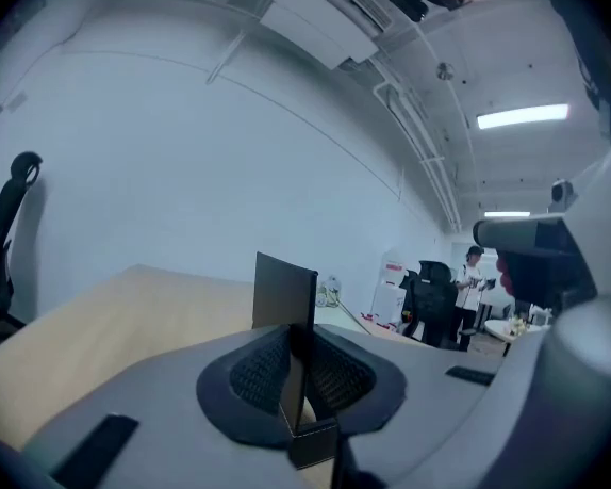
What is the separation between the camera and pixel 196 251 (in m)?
0.781

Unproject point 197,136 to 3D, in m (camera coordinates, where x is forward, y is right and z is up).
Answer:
(0.729, -0.629, 0.636)

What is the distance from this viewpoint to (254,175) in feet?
3.110

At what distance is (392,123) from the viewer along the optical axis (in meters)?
1.979

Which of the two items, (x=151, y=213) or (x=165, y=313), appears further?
(x=151, y=213)

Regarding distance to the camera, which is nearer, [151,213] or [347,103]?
[151,213]

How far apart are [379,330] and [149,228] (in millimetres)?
1174

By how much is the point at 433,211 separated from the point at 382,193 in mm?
2272

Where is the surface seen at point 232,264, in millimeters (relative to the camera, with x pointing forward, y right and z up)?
(897, -431, -121)

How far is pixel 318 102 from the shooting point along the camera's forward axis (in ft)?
3.944

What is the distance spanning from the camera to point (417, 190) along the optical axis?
2.427 m

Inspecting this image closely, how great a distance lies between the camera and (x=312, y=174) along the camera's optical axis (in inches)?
47.15

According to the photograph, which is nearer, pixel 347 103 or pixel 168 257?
pixel 168 257

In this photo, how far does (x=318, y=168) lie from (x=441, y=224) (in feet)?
13.016

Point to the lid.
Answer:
[283,290]

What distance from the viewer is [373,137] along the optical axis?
5.461 feet

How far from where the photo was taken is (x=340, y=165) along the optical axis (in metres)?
1.363

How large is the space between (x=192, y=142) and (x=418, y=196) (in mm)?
3173
